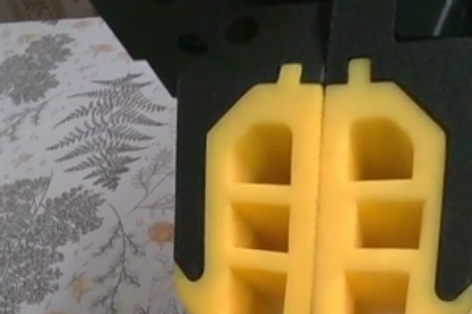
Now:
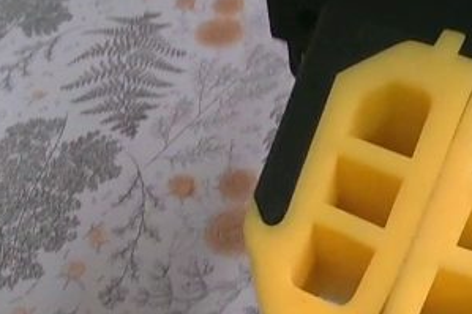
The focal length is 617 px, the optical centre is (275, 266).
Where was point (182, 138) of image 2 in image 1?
[161, 186]
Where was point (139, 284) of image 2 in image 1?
out of view
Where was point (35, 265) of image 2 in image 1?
out of view
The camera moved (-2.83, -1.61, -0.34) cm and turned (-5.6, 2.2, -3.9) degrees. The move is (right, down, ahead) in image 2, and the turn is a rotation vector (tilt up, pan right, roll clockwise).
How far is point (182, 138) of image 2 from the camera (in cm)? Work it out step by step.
Match in image 1: (161, 186)
Lens distortion: small
With the camera's turn undone = (161, 186) rotated by (5.6, -2.2, 3.9) degrees = (142, 114)
Parallax in x = 142 - 182 = -40 px
Pixels from centre = 142 - 275 = -133 px
Depth = (focal length * move right - pixels from centre * move ahead) / parallax = (617 * (-2.83) - (-133) * (-0.34)) / (-40) = (-1746.11 - 45.22) / (-40) = -1791.33 / (-40) = 44.8 cm
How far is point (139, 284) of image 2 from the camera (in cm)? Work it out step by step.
Match in image 1: out of view, so can't triangulate
Depth ~ 38.3 cm
